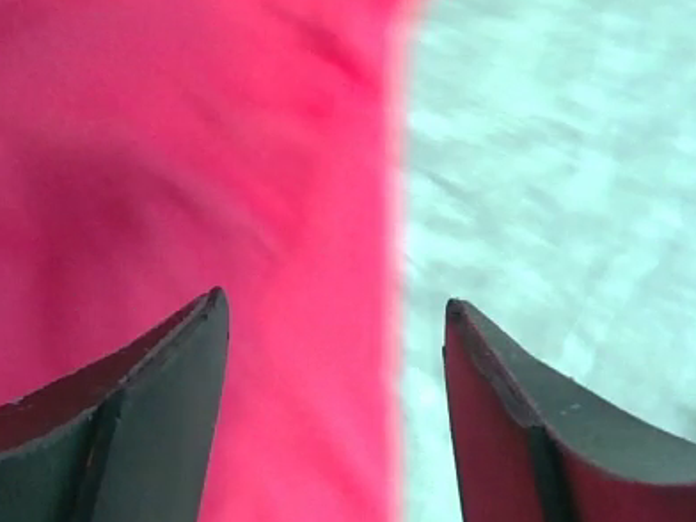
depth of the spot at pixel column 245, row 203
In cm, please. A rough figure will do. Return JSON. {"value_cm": 25}
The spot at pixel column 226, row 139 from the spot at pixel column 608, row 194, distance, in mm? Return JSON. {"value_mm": 297}
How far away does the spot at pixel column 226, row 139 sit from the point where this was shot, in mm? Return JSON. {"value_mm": 237}
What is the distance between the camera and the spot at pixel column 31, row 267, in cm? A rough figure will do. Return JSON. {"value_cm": 20}
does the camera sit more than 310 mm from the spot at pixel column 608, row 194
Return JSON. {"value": true}
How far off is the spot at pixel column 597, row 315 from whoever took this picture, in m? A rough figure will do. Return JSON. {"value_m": 0.46}
